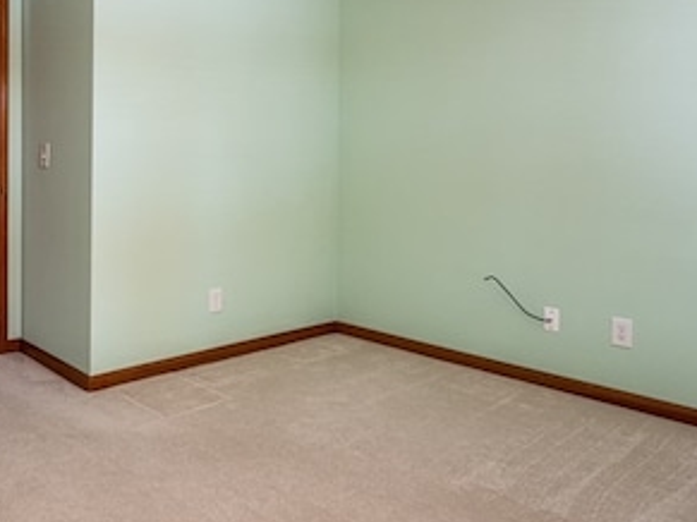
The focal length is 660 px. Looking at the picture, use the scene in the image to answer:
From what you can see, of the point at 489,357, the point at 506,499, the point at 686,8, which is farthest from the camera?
the point at 489,357

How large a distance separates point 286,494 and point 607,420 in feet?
5.44

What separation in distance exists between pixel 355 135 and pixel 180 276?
1544 millimetres

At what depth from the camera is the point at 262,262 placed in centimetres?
399

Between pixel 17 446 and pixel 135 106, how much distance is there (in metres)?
1.68

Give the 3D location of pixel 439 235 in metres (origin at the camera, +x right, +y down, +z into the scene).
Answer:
(0.49, -0.17, 4.06)

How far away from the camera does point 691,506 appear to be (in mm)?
2629

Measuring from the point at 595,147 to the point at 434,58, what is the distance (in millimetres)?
1004

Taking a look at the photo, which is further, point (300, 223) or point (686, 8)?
point (300, 223)

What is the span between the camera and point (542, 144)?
365 centimetres

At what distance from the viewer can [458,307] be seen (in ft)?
13.3

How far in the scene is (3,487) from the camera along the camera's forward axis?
7.20 ft

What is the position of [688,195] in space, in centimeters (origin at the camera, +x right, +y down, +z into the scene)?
(144, -32, 329)

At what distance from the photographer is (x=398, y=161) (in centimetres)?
416

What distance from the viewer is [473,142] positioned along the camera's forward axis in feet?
12.7

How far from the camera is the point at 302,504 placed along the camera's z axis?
2335mm

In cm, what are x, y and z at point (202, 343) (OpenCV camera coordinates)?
(-84, 46, 370)

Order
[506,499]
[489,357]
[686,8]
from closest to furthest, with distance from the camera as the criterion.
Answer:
[506,499]
[686,8]
[489,357]

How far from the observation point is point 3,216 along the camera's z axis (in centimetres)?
347

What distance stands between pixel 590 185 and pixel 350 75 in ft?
5.23

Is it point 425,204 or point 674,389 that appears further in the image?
point 425,204

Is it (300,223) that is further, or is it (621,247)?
(300,223)

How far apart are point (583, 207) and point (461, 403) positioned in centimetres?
114
